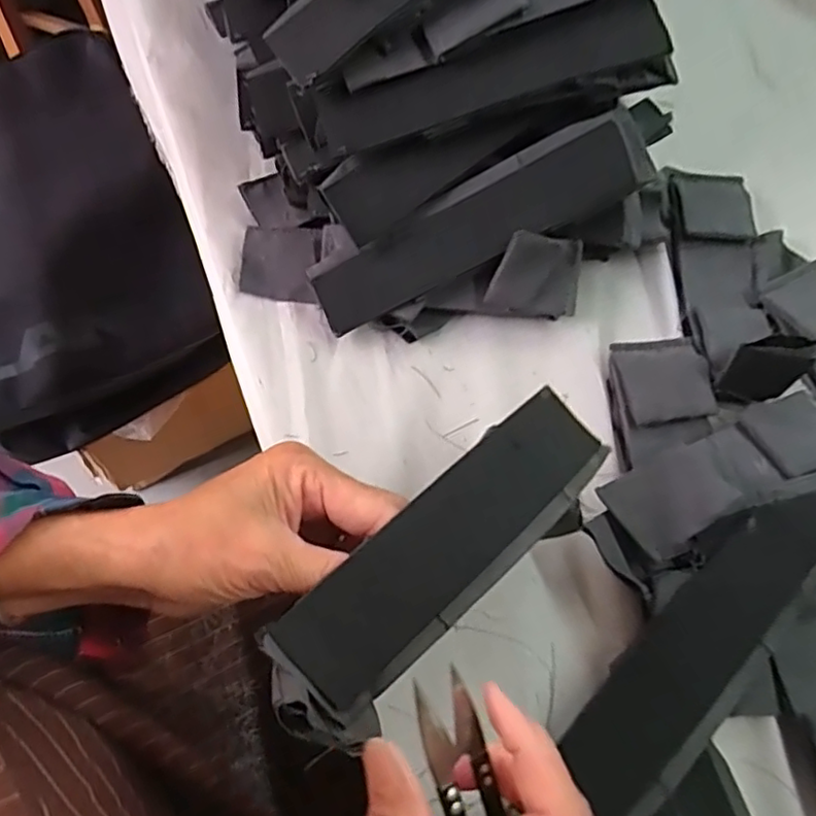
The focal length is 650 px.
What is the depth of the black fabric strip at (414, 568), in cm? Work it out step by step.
Edge pixels: (280, 723), (600, 441)
Physical size ~ 17.0 cm
Size in the image = sqrt((600 - 280)**2 + (723 - 441)**2) = 427 px
Depth = focal length * physical size / size in the image = 650 * 17.0 / 427 = 25.9 cm
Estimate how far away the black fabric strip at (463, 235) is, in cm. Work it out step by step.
Edge pixels: (318, 303), (644, 140)
Physical size ~ 20.7 cm
Size in the image = sqrt((644 - 318)**2 + (303 - 140)**2) = 364 px
Depth = focal length * physical size / size in the image = 650 * 20.7 / 364 = 37.0 cm
